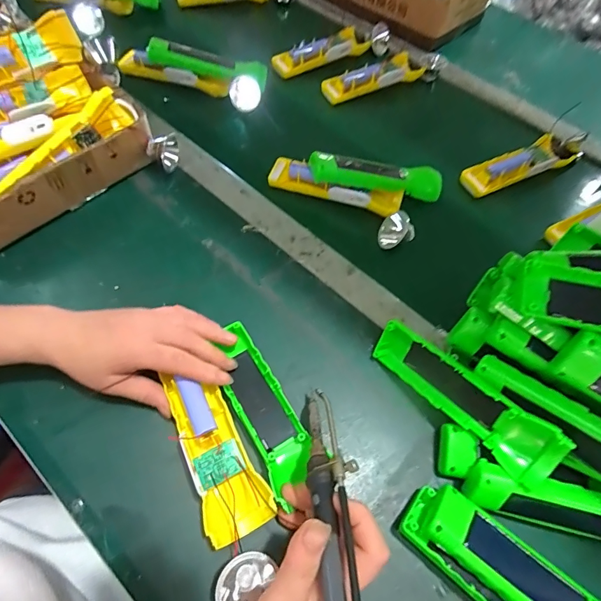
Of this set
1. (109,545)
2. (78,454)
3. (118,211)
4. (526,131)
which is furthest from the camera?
(526,131)

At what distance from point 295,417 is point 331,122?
503 mm

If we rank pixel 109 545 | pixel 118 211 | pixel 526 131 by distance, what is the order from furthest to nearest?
pixel 526 131 > pixel 118 211 > pixel 109 545

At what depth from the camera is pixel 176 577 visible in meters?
0.283

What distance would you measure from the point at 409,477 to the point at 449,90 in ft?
1.957

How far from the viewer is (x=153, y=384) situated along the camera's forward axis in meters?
0.327

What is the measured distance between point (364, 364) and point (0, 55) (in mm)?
518

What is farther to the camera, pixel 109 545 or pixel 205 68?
pixel 205 68

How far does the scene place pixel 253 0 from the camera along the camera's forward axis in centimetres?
70.6

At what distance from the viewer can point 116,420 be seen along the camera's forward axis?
0.338 m

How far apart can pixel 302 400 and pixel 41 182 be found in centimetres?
33.3

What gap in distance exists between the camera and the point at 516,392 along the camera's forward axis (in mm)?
304

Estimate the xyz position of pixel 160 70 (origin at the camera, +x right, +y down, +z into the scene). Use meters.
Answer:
(-0.198, -0.325, 0.547)

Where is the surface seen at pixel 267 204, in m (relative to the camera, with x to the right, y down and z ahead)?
(-0.039, -0.114, 0.457)

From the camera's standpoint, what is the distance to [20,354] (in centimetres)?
31.2

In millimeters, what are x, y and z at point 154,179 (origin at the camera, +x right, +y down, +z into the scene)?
(-179, -148, 473)

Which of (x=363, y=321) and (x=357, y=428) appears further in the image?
(x=363, y=321)

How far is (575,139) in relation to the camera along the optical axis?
21.44 inches

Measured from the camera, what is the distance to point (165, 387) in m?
0.338

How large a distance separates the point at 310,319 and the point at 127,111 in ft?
1.004

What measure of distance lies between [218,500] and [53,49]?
0.526m

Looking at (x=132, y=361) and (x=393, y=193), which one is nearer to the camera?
(x=132, y=361)

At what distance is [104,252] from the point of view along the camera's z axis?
1.411ft
